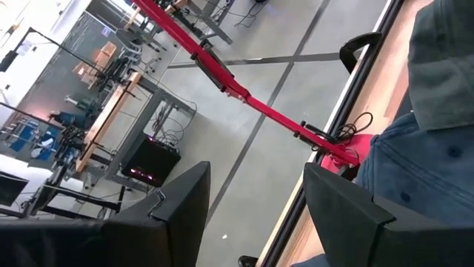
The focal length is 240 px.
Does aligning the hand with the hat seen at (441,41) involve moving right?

yes

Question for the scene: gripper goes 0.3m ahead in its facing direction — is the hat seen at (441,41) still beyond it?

no

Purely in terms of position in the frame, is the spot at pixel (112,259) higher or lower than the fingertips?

lower

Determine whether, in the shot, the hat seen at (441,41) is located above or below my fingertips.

above

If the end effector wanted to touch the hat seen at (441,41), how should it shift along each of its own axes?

right: 0.174m, up: 0.062m, forward: 0.136m

